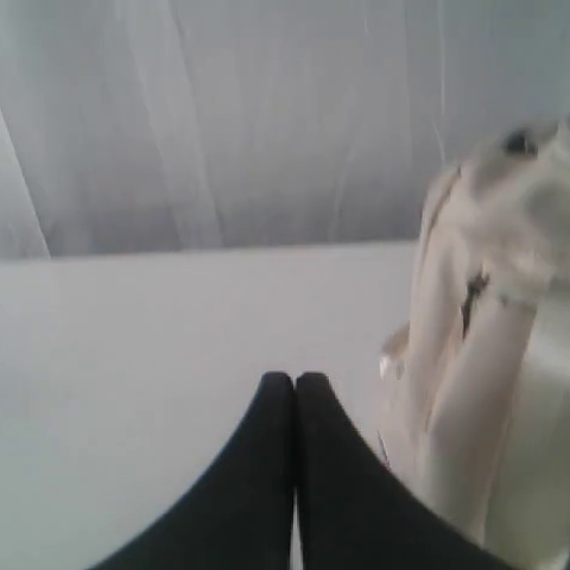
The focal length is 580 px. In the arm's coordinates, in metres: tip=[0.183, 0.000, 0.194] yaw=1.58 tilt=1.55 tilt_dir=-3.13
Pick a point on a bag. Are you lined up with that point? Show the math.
Bag: at (525, 344)
Going straight down, the gripper lands: below the picture
Offset right in the picture ≈ 0.096 m
Offset up in the picture ≈ 0.115 m
Picture right, in the arm's axes = (cos(yaw), sin(yaw)) = (cos(1.58), sin(1.58)) = (-0.009, 1.000)
Picture up, in the arm's axes = (-sin(yaw), cos(yaw)) = (-1.000, -0.009)
Move = offset right · picture right + offset up · picture up = 0.096 · (-0.009, 1.000) + 0.115 · (-1.000, -0.009) = (-0.116, 0.095) m
New position = tip + move = (0.183, 0.000) + (-0.116, 0.095) = (0.067, 0.095) m
Distance to move = √((-0.116)² + 0.095²) = 0.150 m
Lined up (within 0.02 m)? 0.150 ≥ 0.02, so no
